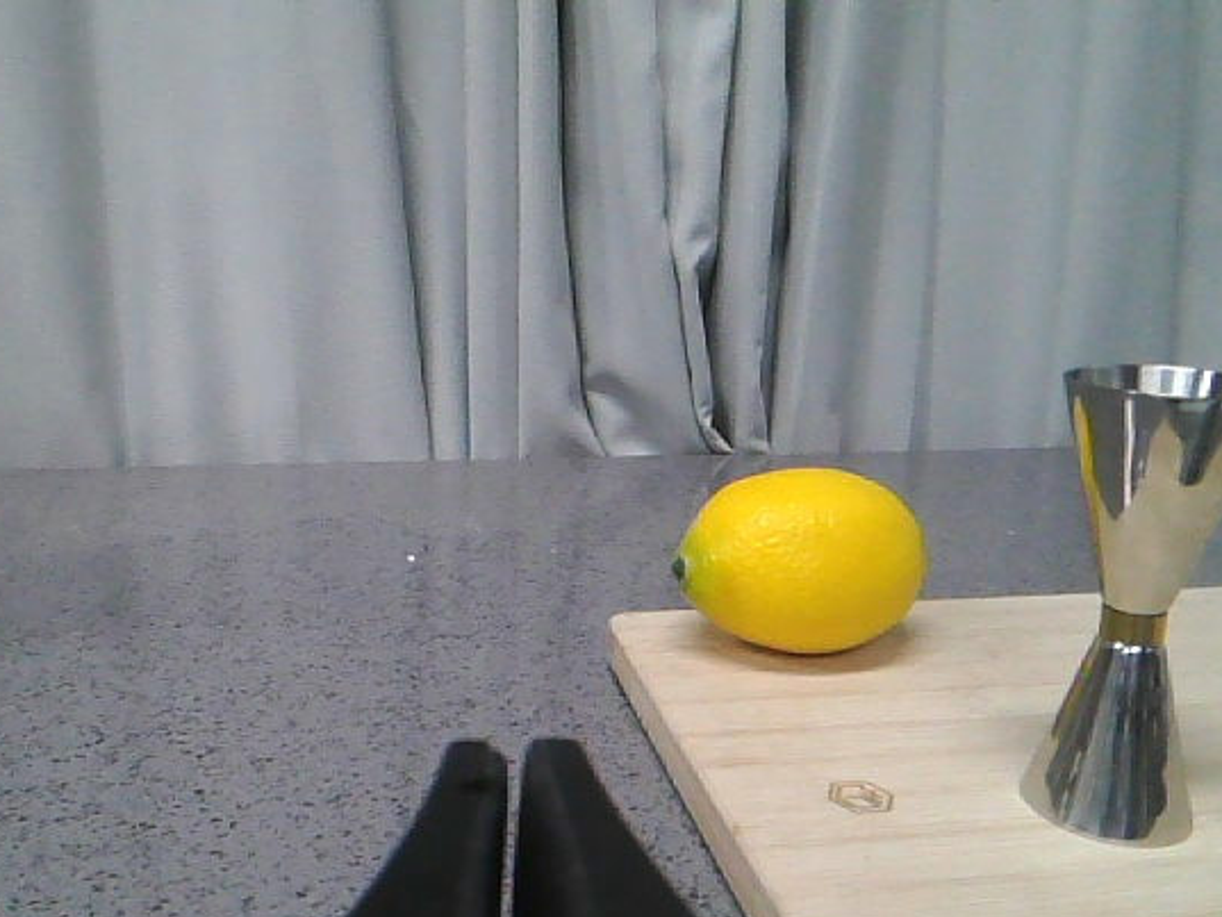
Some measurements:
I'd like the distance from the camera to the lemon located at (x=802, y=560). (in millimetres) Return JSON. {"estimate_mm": 365}
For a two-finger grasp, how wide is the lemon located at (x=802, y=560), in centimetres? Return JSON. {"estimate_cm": 8.5}
